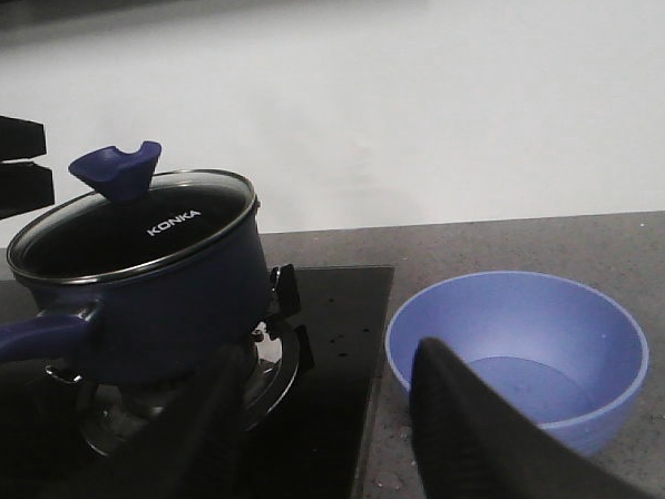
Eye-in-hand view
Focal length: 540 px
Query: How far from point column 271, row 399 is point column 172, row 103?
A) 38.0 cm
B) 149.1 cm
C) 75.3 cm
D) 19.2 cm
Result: A
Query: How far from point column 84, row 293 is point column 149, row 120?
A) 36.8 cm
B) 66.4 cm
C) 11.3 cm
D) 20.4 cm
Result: A
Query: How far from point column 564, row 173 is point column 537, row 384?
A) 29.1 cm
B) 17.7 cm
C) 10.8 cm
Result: A
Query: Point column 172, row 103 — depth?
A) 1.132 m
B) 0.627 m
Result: B
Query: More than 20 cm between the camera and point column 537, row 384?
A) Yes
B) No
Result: A
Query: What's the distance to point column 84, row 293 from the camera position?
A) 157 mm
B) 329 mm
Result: B
